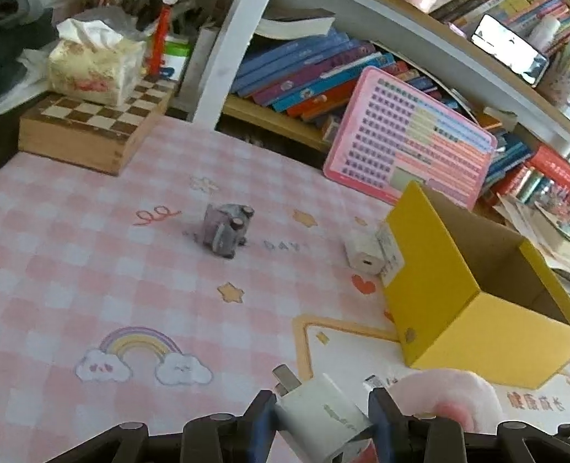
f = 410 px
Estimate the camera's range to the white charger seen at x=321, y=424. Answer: 120 mm
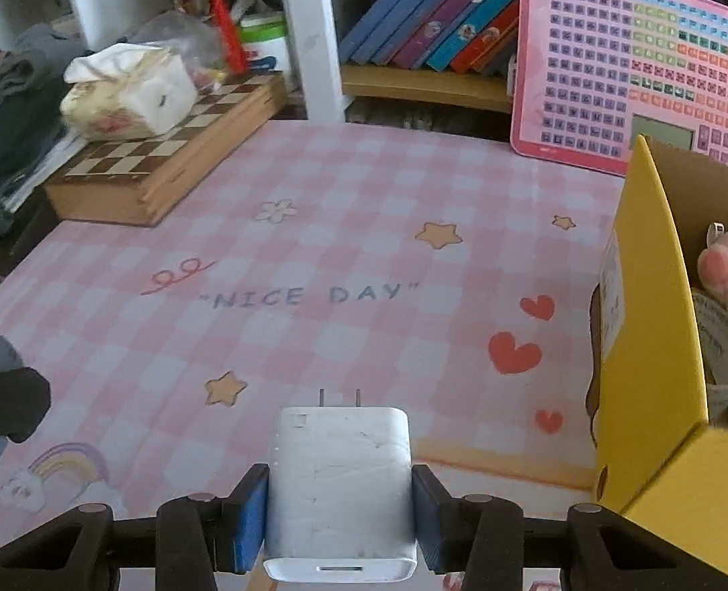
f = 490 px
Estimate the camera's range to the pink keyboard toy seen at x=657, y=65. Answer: 410 mm
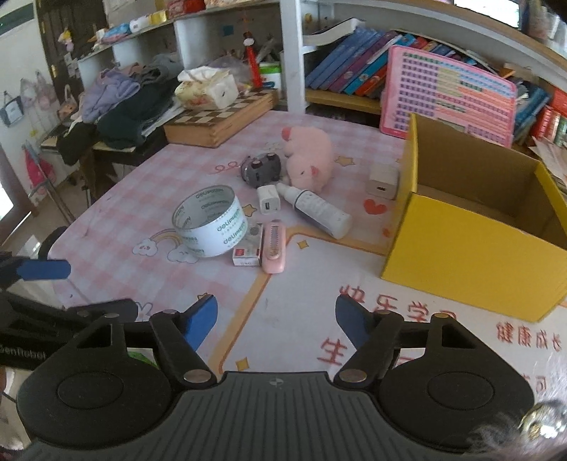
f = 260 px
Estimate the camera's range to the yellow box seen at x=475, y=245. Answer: 186 mm
